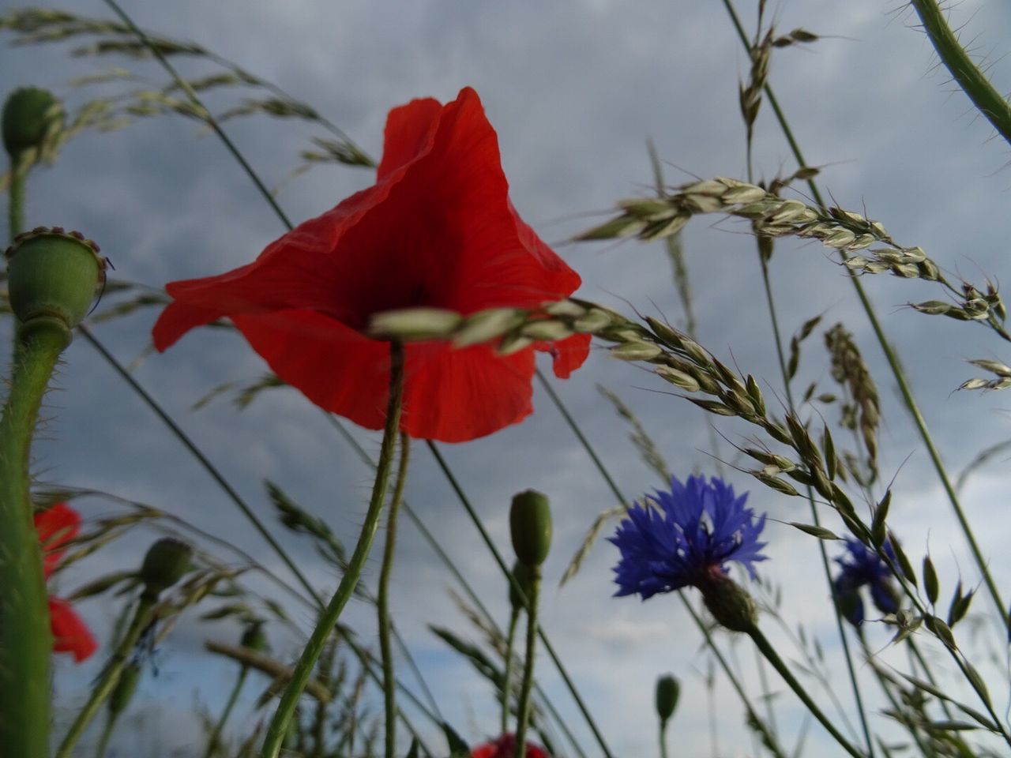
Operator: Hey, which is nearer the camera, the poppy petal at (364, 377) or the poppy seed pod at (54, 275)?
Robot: Looks like the poppy seed pod.
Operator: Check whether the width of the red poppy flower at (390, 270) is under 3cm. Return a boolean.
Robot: false
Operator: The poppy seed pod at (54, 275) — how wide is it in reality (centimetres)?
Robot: I'd estimate 1.3cm.
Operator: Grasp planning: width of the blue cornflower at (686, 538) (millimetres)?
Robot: Looks like 32mm.
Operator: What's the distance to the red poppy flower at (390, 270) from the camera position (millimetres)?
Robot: It's roughly 172mm from the lens.
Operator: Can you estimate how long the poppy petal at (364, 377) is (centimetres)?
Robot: 5.4cm.
